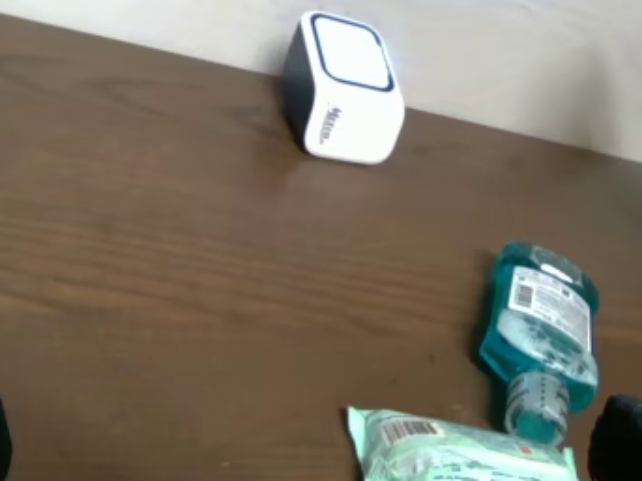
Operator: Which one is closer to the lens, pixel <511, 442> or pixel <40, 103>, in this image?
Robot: pixel <511, 442>
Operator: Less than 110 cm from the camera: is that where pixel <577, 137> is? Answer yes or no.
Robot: yes
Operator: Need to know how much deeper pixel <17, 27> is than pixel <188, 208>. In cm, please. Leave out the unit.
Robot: 10.3
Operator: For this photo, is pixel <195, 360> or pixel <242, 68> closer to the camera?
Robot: pixel <195, 360>
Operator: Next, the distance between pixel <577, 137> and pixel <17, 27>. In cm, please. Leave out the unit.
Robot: 66.2
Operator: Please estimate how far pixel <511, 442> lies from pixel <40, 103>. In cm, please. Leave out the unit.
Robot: 37.4
